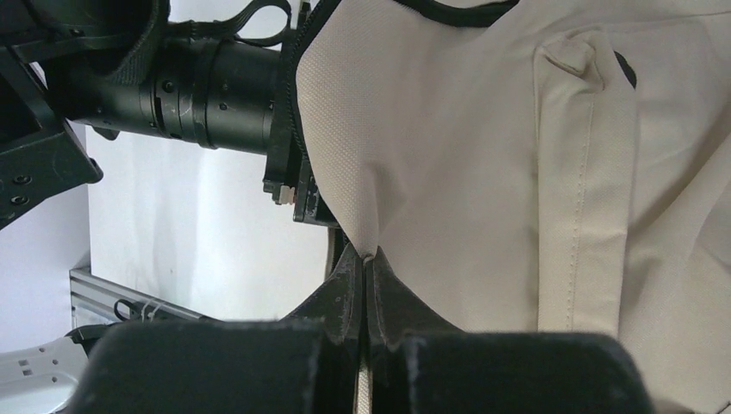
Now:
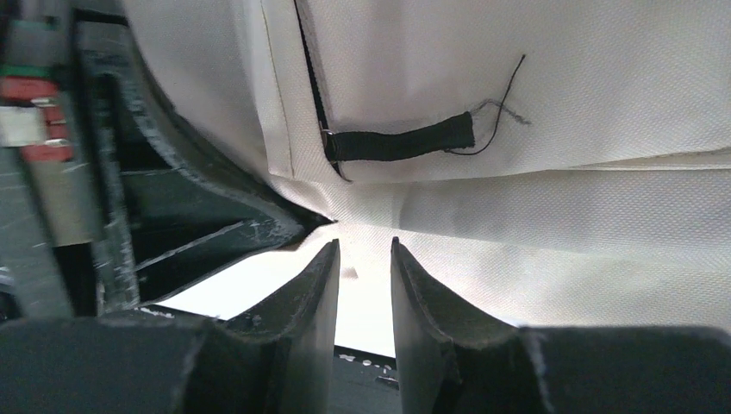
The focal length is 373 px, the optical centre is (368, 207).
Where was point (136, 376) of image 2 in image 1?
on the gripper
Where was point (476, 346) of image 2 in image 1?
on the gripper
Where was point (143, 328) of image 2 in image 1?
on the gripper
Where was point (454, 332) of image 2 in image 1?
on the gripper
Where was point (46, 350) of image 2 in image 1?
on the gripper
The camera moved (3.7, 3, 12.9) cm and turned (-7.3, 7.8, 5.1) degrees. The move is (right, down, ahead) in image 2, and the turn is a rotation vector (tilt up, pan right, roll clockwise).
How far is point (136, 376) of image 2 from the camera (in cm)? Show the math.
Match in image 1: it moves with the camera, so can't triangulate
Estimated depth ≈ 3.0 cm
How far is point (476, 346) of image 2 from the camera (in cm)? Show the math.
Match in image 1: it moves with the camera, so can't triangulate
Estimated depth ≈ 4.1 cm
